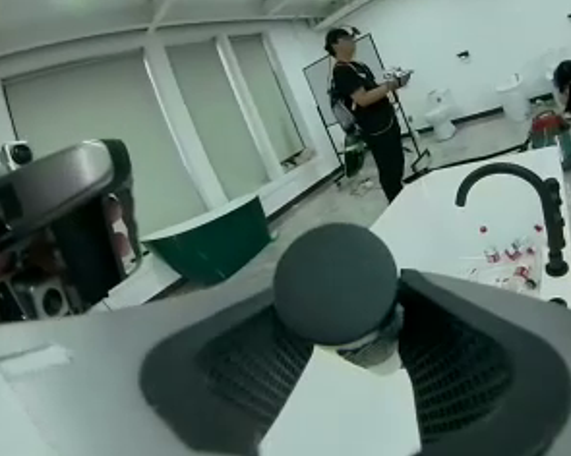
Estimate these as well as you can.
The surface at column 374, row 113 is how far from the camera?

6.5 feet.

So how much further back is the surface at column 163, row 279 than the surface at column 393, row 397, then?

8.7 feet.

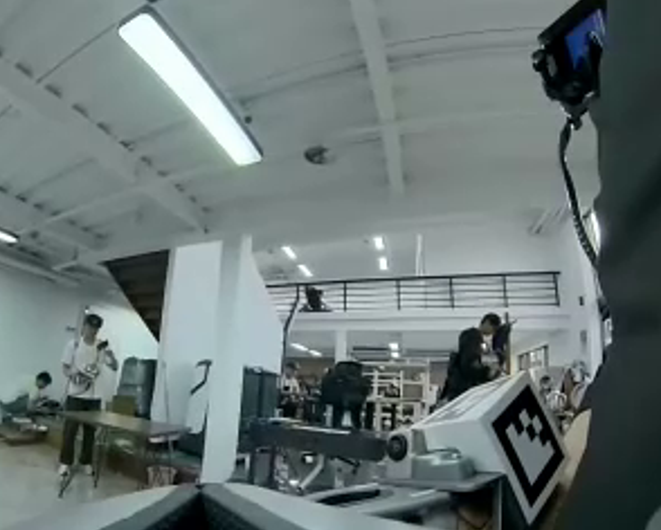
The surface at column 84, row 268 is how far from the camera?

14.7 feet.

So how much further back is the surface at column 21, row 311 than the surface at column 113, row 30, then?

7.2 feet.

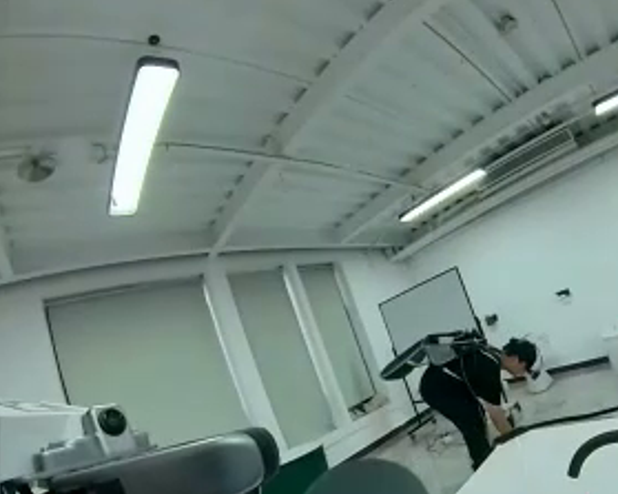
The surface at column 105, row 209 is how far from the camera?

9.0 feet.

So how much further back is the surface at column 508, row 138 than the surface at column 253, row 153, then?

2.9 feet.

